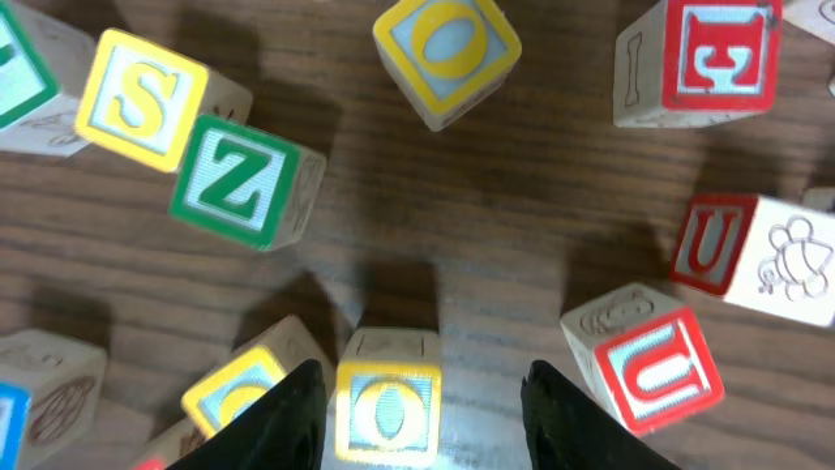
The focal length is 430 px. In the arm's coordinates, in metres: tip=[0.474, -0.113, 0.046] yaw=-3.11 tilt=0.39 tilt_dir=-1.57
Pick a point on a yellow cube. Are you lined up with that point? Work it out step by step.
Yellow cube: pixel (389, 374)
Spot straight below the gripper: (416, 342)
Offset right in the picture ≈ -0.007 m
Offset up in the picture ≈ -0.006 m
Picture right, in the arm's axes = (cos(yaw), sin(yaw)) = (cos(-3.11), sin(-3.11)) = (-1.000, -0.032)
Picture up, in the arm's axes = (-sin(yaw), cos(yaw)) = (0.032, -1.000)
Move = offset right · picture right + offset up · picture up = -0.007 · (-1.000, -0.032) + (-0.006) · (0.032, -1.000) = (0.007, 0.006) m
New position = tip + move = (0.474, -0.113) + (0.007, 0.006) = (0.481, -0.107) m
Distance to move = √(0.007² + 0.006²) = 0.009 m
Lined up (within 0.02 m)? 0.009 < 0.02, so yes
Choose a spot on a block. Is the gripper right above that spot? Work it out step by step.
Block: pixel (149, 90)
Spot straight below the gripper: (416, 342)
Offset right in the picture ≈ -0.071 m
Offset up in the picture ≈ 0.070 m
Picture right, in the arm's axes = (cos(yaw), sin(yaw)) = (cos(-3.11), sin(-3.11)) = (-1.000, -0.032)
Picture up, in the arm's axes = (-sin(yaw), cos(yaw)) = (0.032, -1.000)
Move = offset right · picture right + offset up · picture up = -0.071 · (-1.000, -0.032) + 0.070 · (0.032, -1.000) = (0.073, -0.068) m
New position = tip + move = (0.474, -0.113) + (0.073, -0.068) = (0.547, -0.181) m
Distance to move = √(0.073² + (-0.068)²) = 0.100 m
Lined up (within 0.02 m)? 0.100 ≥ 0.02, so no
